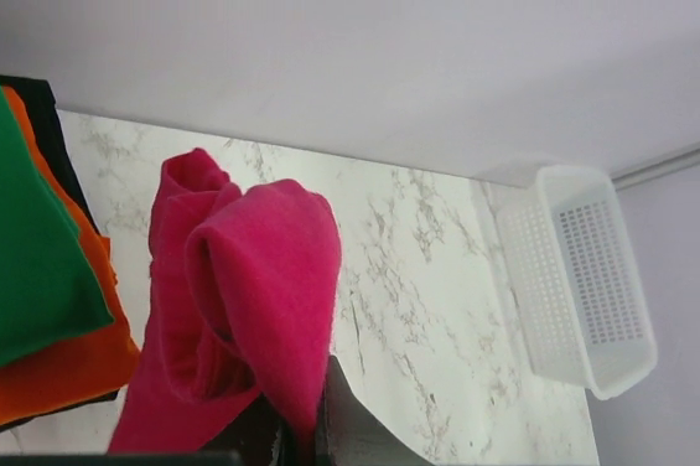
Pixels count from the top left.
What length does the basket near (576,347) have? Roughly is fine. 34 cm.
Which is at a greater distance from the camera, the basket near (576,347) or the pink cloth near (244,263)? The basket.
